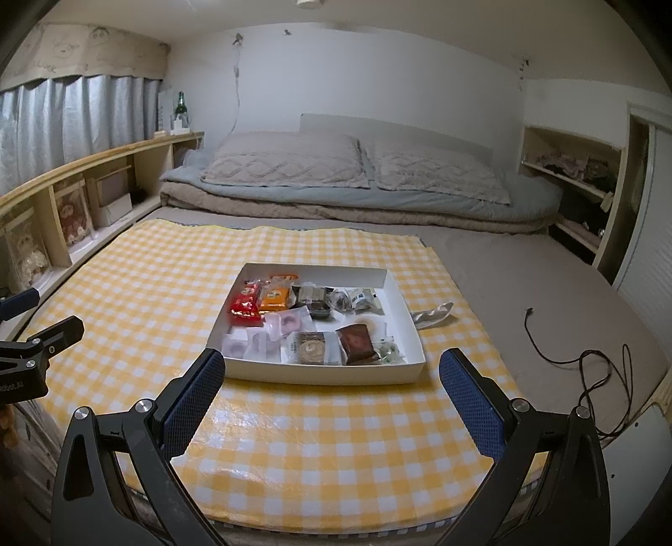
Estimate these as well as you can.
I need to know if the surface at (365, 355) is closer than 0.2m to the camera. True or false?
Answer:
false
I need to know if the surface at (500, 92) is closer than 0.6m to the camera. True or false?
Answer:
false
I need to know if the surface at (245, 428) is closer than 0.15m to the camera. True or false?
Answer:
false
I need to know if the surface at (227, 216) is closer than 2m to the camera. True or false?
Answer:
true
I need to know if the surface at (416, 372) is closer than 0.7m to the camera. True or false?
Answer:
true
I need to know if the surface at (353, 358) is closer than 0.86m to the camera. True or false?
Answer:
true
